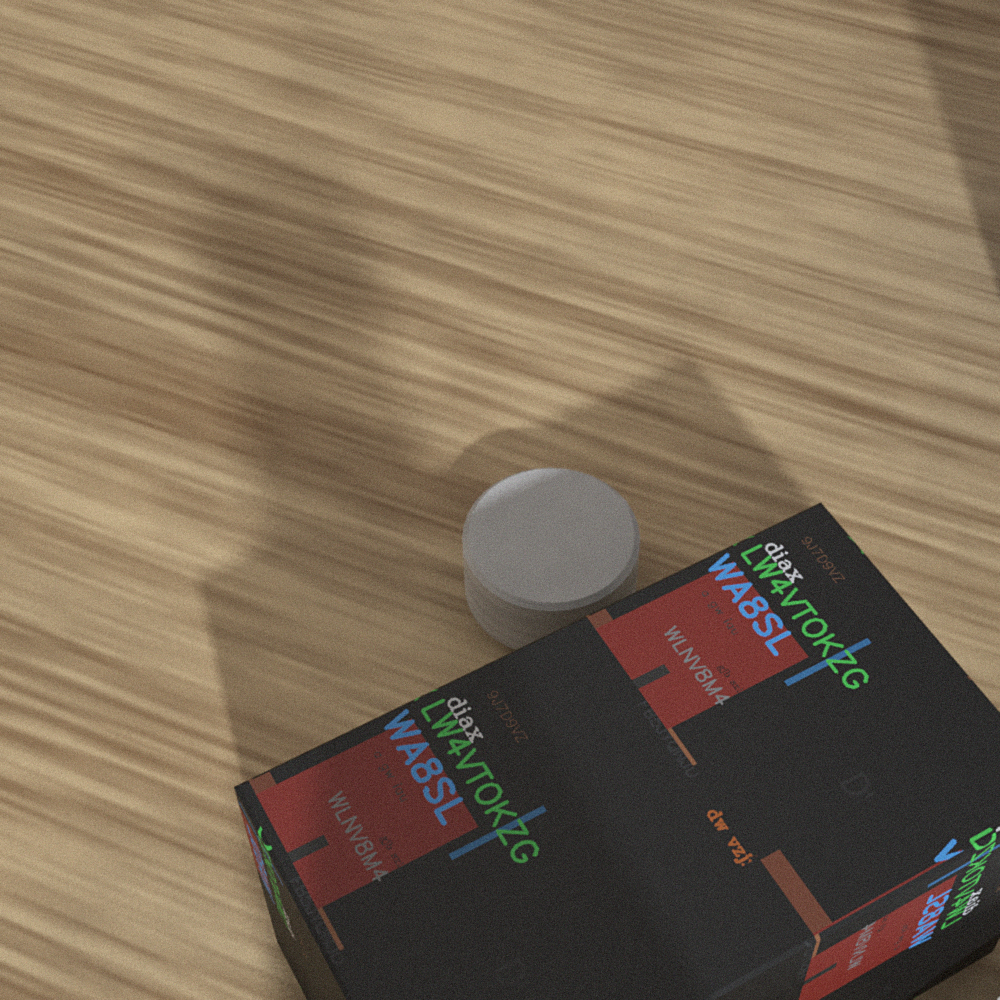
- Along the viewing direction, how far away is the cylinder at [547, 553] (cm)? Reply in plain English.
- Roughly 39.2 cm.
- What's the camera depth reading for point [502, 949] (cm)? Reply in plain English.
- I'd say 28.7 cm.
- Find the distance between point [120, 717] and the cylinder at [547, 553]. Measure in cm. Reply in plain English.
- My estimate is 10.1 cm.
